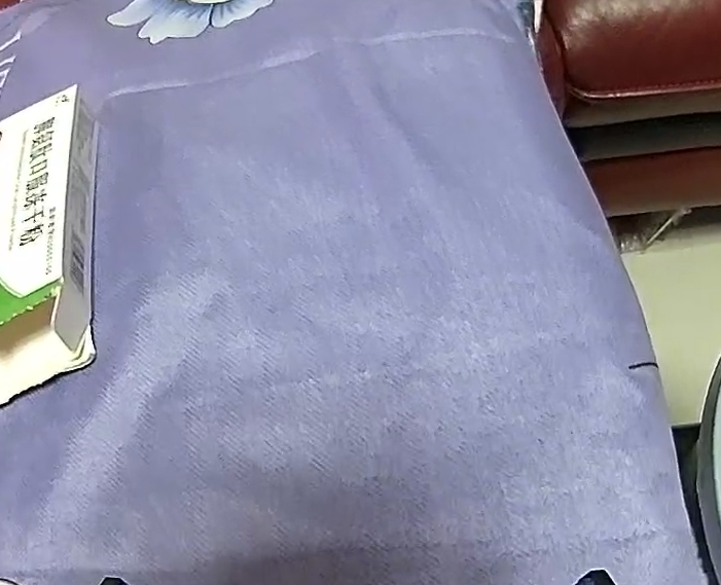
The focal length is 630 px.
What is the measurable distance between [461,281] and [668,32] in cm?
37.9

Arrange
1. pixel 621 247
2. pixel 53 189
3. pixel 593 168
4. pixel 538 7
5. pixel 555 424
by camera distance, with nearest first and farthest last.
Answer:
pixel 555 424 < pixel 53 189 < pixel 538 7 < pixel 593 168 < pixel 621 247

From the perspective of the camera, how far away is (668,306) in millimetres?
737

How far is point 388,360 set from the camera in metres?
0.214

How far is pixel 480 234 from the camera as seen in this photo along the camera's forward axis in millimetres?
234

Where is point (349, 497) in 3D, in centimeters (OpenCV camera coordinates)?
(-0.4, 6.4, 19.2)

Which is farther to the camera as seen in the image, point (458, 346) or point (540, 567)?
point (458, 346)

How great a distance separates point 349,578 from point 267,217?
5.72 inches

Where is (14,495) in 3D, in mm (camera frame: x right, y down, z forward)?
(-138, 75, 215)

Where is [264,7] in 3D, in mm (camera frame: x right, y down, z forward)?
(-55, -173, 351)

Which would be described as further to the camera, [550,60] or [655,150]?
[655,150]

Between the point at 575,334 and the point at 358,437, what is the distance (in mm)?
82

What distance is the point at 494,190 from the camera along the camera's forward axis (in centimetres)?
24.4

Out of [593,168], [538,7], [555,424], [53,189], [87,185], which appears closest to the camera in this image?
[555,424]

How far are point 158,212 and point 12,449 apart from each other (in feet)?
0.395

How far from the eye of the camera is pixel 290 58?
31.5 centimetres

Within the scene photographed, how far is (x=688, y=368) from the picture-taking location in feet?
2.262

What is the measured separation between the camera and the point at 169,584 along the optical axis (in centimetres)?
18.5

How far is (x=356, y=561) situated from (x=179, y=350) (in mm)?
105

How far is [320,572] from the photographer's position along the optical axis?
0.592ft

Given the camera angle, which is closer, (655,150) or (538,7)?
(538,7)

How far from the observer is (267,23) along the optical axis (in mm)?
340

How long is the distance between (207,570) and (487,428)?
0.102 metres
